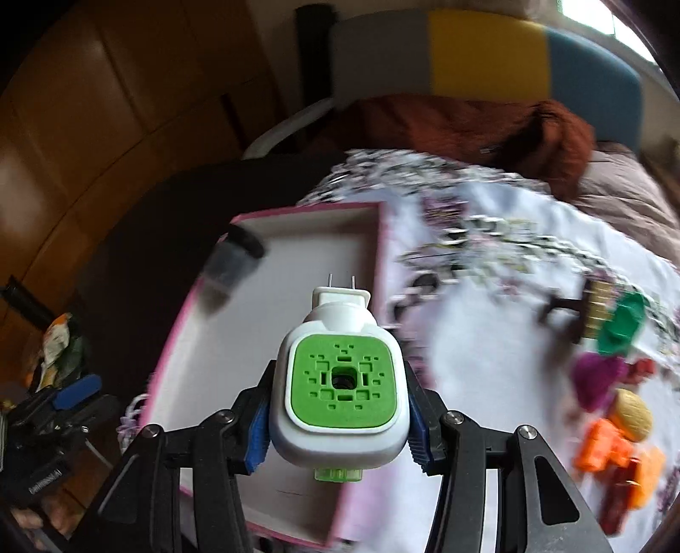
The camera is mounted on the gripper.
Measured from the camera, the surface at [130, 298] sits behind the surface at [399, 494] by 190 mm.
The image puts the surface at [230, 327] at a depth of 240 mm.
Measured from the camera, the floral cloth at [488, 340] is 184 mm away.
